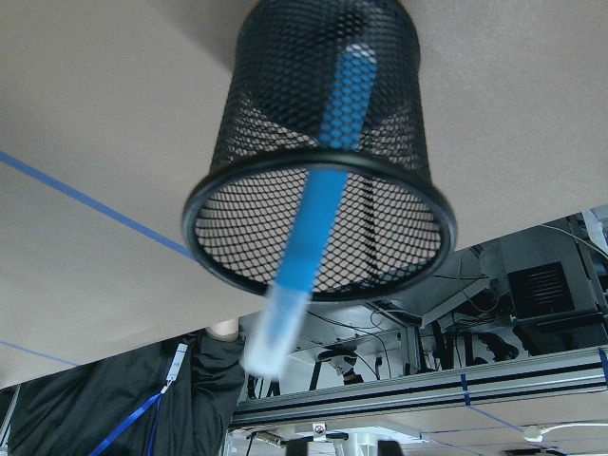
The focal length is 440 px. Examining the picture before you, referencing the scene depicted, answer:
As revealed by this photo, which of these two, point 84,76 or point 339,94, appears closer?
point 339,94

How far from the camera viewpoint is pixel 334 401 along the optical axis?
1.07m

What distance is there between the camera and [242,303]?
43.2cm

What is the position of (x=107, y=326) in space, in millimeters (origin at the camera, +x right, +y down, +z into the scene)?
(-227, 116, 507)

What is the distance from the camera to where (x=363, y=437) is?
108.4 cm

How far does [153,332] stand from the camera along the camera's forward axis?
0.52 m

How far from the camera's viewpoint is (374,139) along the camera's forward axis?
0.13 m

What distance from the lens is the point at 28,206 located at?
0.31 m

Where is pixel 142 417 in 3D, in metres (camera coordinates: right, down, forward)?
(-0.387, 0.459, 1.050)

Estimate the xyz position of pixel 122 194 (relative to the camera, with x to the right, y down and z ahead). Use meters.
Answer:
(-0.122, -0.022, 0.294)

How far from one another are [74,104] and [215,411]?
1.05m

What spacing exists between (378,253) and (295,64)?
0.277 feet

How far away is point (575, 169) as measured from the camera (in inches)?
9.92

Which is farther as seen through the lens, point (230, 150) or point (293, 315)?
point (293, 315)

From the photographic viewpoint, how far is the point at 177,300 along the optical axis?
43.7cm

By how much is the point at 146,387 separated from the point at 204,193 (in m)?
1.07

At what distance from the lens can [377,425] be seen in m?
1.03

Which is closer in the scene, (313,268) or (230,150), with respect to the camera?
(230,150)

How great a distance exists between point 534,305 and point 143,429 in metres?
1.11

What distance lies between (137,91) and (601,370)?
0.85m

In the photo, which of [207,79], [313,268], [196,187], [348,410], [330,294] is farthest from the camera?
[348,410]

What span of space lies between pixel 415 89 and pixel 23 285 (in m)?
0.43

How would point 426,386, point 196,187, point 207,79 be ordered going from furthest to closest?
point 426,386 > point 207,79 > point 196,187
